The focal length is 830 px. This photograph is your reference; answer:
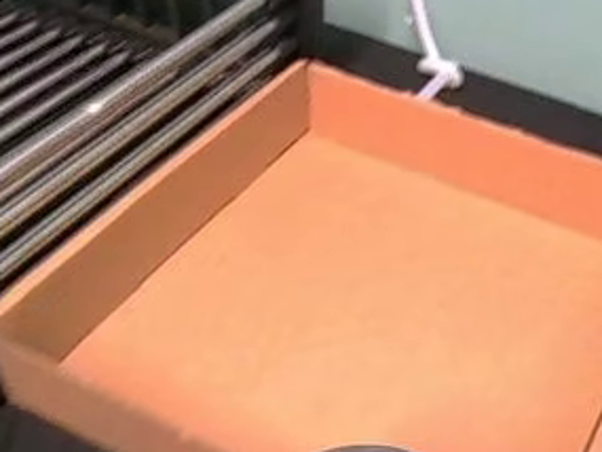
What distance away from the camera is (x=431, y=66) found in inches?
18.25

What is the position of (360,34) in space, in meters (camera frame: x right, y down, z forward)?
(0.037, -0.116, 0.516)

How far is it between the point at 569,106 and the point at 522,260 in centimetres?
13.5

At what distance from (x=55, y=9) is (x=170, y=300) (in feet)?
0.779

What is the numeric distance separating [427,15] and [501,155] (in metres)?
0.150

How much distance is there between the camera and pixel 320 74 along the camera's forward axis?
0.409m

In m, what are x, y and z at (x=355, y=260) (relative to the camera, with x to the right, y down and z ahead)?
(0.024, 0.015, 0.359)

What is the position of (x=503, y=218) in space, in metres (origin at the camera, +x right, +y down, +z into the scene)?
(0.094, -0.004, 0.378)

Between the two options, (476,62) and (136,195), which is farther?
(476,62)

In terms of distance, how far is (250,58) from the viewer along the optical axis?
15.72 inches

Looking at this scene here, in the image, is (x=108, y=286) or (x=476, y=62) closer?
(x=108, y=286)

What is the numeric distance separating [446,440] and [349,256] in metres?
0.102

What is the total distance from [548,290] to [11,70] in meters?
0.304

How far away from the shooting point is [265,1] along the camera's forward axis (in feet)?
1.259

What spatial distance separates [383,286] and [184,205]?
89 millimetres

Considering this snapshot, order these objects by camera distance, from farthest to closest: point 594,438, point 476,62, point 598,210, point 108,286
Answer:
point 476,62, point 598,210, point 108,286, point 594,438

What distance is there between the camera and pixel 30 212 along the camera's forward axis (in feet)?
0.992

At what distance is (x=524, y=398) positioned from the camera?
298 millimetres

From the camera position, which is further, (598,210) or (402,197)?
(402,197)

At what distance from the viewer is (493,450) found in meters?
0.281

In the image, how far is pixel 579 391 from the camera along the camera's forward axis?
29.8 centimetres

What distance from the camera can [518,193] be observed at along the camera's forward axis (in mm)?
377

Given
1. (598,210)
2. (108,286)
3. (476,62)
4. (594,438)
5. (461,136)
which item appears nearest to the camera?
(594,438)
